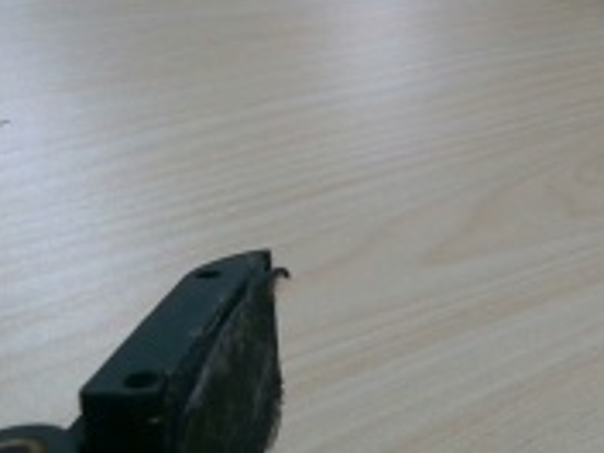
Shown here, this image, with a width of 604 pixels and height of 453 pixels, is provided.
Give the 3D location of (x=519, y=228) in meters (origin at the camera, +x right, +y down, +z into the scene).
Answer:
(0.070, 0.001, 0.231)

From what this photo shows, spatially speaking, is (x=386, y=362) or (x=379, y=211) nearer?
(x=386, y=362)

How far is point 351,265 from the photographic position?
217 mm

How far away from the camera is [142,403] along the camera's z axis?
66 mm

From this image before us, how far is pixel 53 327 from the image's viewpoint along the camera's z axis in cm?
20.2

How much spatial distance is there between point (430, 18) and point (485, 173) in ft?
0.595

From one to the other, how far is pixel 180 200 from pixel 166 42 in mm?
159

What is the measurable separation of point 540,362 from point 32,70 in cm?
27.1

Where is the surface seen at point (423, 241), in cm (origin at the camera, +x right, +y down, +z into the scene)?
(3.8, 0.5, 22.7)

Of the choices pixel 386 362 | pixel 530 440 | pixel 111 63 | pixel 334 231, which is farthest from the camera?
pixel 111 63

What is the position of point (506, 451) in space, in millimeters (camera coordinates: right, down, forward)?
(45, 49, 157)

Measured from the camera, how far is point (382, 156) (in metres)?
0.275

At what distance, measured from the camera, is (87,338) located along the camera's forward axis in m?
0.197

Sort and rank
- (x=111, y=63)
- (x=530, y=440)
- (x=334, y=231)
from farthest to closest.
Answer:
(x=111, y=63), (x=334, y=231), (x=530, y=440)

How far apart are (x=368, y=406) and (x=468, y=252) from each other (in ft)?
0.230

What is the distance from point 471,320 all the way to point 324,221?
0.064 metres

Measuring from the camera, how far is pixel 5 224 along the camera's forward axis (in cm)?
24.4

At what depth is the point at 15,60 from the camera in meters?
0.367

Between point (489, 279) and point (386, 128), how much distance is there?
0.344ft

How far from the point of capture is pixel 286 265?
22.0 cm

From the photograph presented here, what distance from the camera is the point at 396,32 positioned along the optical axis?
1.289ft

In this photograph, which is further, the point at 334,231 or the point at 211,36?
the point at 211,36

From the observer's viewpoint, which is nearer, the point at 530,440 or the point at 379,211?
the point at 530,440
